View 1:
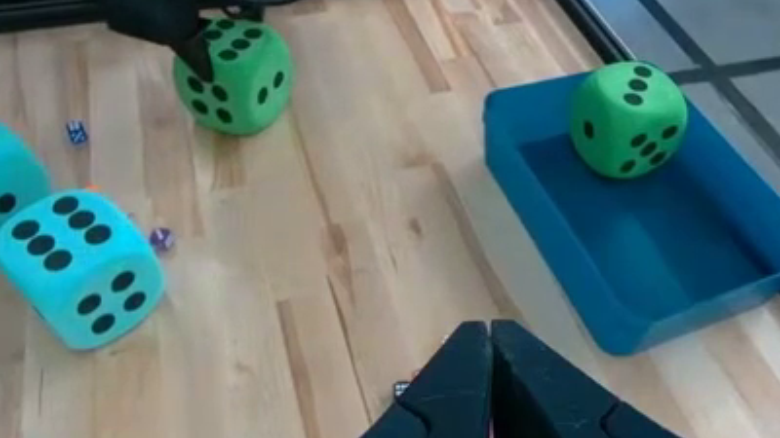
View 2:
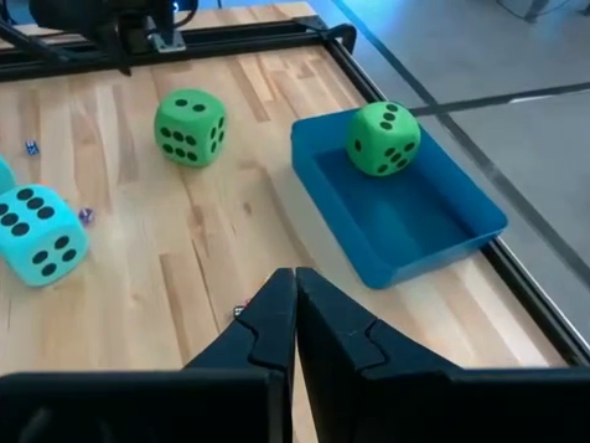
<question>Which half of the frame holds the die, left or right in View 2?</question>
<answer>left</answer>
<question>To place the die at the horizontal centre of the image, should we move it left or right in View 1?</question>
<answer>left</answer>
